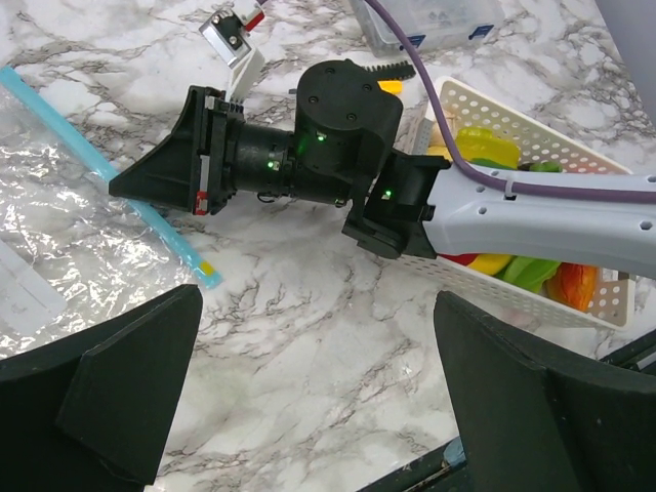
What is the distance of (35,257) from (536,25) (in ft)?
2.459

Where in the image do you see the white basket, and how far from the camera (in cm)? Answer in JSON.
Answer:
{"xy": [461, 103], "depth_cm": 45.7}

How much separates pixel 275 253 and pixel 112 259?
153 mm

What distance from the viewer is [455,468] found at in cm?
43.0

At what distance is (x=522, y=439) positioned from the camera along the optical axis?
8.0 centimetres

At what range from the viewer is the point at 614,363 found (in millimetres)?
528

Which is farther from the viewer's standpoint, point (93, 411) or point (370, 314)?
point (370, 314)

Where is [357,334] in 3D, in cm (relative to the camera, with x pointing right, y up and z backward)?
(2.8, -8.9, -42.6)

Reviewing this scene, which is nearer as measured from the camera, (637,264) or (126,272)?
(637,264)

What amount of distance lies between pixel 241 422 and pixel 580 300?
405 millimetres

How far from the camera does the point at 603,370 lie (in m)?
0.079

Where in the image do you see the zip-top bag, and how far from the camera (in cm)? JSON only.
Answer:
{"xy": [51, 226], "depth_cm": 36.1}

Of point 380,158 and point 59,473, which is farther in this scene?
point 380,158

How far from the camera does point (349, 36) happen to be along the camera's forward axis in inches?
20.18

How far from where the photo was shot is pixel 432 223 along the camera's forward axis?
296 mm

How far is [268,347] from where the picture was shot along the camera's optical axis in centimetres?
39.5

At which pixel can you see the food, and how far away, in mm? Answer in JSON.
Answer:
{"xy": [490, 144], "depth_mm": 477}

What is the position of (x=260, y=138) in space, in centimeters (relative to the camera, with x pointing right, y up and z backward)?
(-5.6, 8.9, -31.9)

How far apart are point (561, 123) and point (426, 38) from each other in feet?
0.835

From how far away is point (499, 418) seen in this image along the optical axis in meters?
0.091
